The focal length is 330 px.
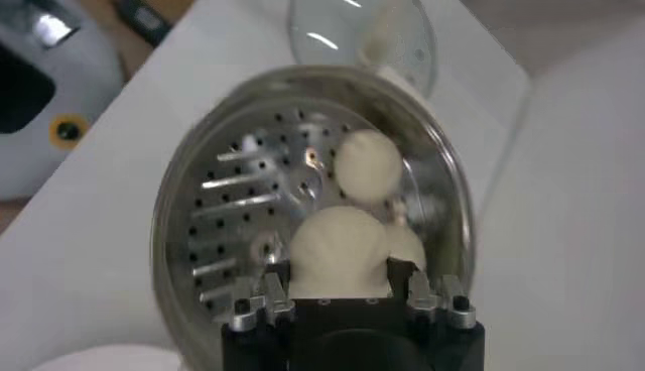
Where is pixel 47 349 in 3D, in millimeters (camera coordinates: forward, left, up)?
(367, 309, -176)

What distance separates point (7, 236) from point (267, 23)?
425 mm

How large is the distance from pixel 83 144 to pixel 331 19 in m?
0.41

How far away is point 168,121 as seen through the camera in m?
0.44

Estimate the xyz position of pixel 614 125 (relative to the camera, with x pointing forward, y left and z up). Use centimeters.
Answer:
(52.2, -46.0, 10.5)

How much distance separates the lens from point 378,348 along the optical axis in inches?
5.11

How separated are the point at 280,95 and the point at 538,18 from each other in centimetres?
86.8

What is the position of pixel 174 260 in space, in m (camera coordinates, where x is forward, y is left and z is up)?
(0.288, 0.131, -0.060)

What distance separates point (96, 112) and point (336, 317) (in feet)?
3.09

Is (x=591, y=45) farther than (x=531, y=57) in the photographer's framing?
No

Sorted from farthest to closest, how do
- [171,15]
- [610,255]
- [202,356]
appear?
[171,15] > [610,255] > [202,356]

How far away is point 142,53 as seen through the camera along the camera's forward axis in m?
1.09

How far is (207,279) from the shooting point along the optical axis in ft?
0.98

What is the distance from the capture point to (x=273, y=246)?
1.078 feet

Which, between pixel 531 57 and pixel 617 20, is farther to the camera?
pixel 531 57

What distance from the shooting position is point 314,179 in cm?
35.2

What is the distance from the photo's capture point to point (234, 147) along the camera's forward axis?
1.049ft

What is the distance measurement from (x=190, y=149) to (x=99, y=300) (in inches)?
10.86

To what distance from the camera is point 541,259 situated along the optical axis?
0.50 meters

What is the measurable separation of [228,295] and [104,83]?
834 millimetres

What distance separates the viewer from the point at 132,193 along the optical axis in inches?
16.24

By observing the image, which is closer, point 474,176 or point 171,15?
point 474,176

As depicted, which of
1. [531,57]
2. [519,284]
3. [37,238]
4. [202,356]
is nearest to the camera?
[202,356]
